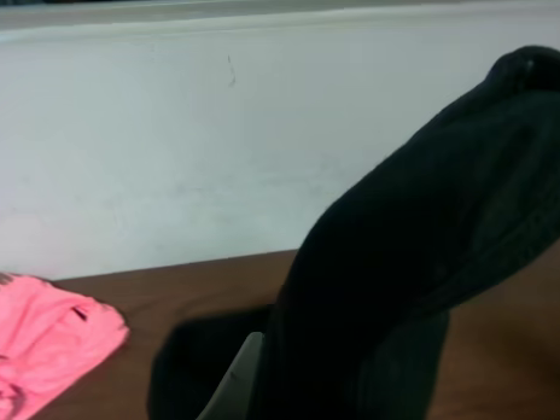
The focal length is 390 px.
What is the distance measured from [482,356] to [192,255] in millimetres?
434

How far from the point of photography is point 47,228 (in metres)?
0.542

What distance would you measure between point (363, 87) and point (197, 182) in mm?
256

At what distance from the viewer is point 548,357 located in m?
0.510

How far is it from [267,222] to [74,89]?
1.040 ft

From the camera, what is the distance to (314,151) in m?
0.550

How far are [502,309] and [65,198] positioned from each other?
63.3 cm

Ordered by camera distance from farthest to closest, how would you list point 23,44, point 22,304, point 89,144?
point 22,304, point 89,144, point 23,44

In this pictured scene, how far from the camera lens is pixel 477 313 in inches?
22.26

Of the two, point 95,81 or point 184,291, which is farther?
point 184,291

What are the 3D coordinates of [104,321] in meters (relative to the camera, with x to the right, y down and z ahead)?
(-0.236, 0.150, 0.516)

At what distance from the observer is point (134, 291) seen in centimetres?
58.8

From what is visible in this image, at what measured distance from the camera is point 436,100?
0.539m

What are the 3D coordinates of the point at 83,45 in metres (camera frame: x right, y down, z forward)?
(-0.212, -0.178, 0.415)

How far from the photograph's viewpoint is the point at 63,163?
48.9 centimetres

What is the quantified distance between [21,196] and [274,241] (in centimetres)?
36.6

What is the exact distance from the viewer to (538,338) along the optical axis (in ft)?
1.748

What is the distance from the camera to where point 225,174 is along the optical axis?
545 mm

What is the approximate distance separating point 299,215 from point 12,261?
1.423ft

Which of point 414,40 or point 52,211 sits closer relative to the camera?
point 414,40

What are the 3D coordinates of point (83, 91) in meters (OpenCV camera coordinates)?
(-0.225, -0.136, 0.443)

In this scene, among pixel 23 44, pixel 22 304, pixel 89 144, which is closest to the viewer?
pixel 23 44

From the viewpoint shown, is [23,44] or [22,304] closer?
[23,44]
